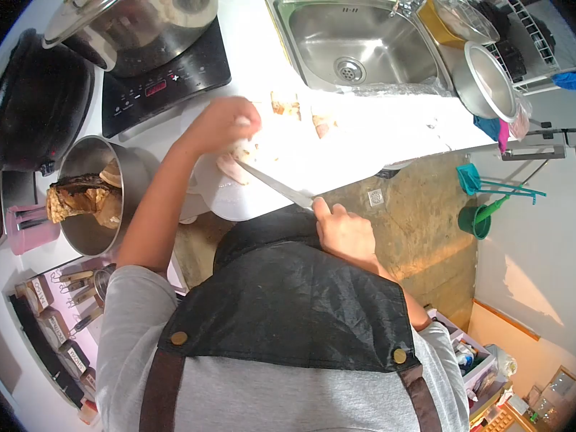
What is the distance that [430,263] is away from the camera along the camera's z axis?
1352mm

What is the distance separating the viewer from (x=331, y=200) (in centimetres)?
123.6

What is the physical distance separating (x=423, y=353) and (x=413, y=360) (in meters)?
0.03

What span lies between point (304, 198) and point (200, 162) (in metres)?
0.20

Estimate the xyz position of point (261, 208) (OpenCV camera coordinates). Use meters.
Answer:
(-0.047, -0.014, 0.391)

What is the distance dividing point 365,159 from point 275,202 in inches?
7.54

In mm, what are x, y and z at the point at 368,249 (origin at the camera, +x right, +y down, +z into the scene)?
(114, 48, 298)

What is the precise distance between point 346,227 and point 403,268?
51.98 inches

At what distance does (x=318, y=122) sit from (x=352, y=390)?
1.298 ft

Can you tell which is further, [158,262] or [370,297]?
[158,262]

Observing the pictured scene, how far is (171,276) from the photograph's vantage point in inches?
45.62

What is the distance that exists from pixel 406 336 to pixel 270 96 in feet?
1.38

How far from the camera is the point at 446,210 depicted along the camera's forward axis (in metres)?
1.31

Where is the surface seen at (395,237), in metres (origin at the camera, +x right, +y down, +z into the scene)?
(0.704, 0.138, 1.315)

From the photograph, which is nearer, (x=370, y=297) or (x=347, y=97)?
(x=370, y=297)

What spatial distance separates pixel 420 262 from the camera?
1.35 m

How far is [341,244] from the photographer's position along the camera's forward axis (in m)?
0.29

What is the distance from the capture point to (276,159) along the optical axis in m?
0.38

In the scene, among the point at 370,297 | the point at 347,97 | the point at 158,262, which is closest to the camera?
the point at 370,297

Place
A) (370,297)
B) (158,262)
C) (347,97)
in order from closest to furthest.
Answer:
(370,297) → (158,262) → (347,97)

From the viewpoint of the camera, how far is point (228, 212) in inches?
15.16

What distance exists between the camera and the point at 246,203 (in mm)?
387
